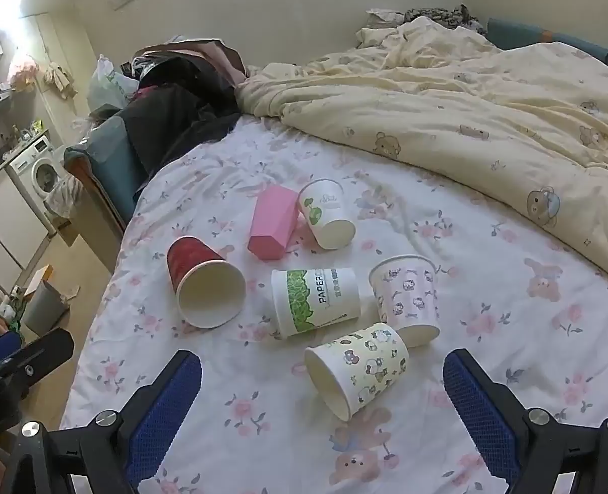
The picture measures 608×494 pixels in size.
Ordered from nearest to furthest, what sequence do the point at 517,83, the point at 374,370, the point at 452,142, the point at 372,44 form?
the point at 374,370 < the point at 452,142 < the point at 517,83 < the point at 372,44

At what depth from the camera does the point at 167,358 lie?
0.33 meters

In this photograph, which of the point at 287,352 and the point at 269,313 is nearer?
the point at 287,352

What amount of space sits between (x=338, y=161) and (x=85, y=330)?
1312 mm

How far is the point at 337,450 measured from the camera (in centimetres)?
22.1

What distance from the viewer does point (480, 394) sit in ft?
0.25

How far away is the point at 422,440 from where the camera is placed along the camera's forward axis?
0.21 meters

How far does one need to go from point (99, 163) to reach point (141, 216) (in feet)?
0.51

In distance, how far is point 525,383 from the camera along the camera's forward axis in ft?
0.69

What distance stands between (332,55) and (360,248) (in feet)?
3.88

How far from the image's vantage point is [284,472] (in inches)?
8.52

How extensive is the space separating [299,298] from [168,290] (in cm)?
23.3

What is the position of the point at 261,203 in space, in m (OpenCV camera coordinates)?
(-0.062, -0.062, 0.443)

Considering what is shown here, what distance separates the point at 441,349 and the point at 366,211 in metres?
0.24

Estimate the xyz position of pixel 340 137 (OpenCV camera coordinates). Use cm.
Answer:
(7.1, -22.4, 60.4)

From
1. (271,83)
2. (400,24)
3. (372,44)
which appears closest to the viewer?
(271,83)

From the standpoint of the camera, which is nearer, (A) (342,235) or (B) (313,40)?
(A) (342,235)

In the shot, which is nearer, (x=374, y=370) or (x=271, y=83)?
(x=374, y=370)

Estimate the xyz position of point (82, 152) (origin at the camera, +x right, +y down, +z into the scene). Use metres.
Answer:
(-0.450, -0.197, 0.491)

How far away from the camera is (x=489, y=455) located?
6.3 centimetres

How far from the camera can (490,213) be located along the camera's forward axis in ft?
1.21

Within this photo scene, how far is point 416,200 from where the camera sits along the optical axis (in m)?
0.43

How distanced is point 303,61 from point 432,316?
1550 mm
